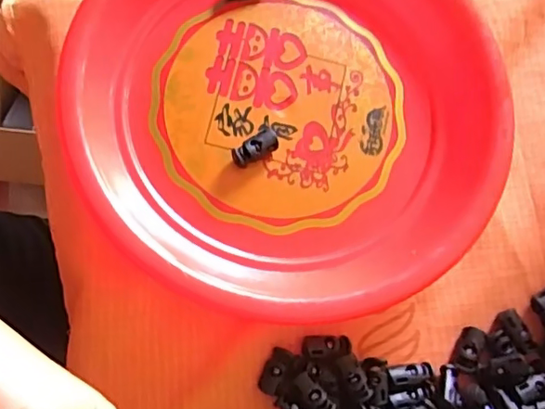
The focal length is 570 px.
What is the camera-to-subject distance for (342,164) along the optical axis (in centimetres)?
35.8

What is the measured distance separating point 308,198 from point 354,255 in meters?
0.043

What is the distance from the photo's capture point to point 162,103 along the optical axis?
34.8 centimetres

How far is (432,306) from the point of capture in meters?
0.364

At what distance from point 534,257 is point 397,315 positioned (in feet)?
0.318

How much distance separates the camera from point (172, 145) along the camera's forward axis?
0.345m

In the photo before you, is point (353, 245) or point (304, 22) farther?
point (304, 22)

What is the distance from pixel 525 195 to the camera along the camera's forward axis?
0.398 meters

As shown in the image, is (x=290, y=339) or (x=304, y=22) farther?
(x=304, y=22)

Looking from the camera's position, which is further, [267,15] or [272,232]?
[267,15]

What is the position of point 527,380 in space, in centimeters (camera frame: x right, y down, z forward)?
(14.2, 10.1, 34.3)

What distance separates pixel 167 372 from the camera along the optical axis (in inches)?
12.65

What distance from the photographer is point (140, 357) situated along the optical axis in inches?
12.66

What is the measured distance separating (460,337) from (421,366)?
3.1 cm

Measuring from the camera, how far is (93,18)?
333 mm

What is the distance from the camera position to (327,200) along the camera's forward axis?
1.148 ft

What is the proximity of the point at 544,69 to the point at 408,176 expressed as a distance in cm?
13.7

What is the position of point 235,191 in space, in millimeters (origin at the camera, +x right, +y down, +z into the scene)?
(-23, -7, 340)

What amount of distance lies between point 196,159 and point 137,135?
1.48 inches

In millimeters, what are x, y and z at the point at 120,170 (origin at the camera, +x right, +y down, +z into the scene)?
(-88, -20, 319)

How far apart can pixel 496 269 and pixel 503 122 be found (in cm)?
9.0
